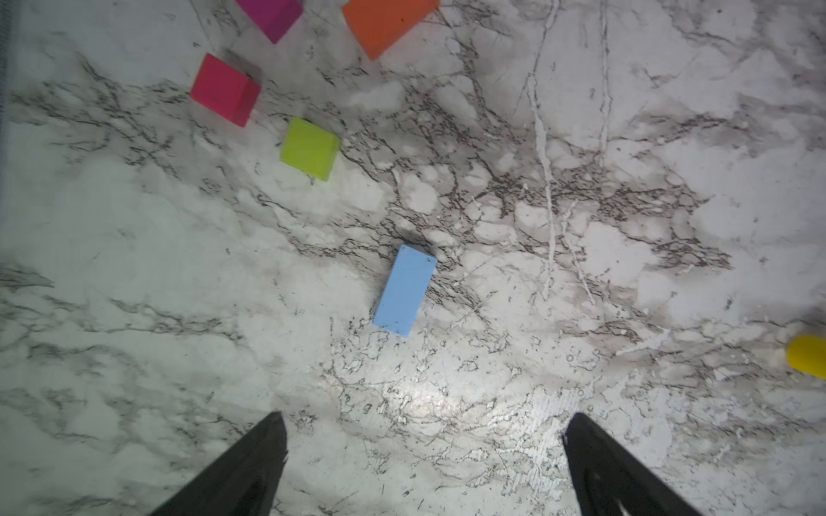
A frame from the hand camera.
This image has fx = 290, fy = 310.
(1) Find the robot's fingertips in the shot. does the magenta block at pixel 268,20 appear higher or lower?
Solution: higher
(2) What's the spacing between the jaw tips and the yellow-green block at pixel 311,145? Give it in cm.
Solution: roughly 18.0 cm
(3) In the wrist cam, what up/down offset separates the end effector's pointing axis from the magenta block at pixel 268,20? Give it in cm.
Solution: 13.7 cm up
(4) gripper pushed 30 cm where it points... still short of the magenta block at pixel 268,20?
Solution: no
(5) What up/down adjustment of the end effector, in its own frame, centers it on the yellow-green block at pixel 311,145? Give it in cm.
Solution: 6.7 cm up
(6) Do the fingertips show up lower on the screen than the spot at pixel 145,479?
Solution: no
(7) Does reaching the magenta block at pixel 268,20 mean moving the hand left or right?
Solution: left
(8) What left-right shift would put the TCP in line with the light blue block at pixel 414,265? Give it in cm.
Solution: 0.5 cm left
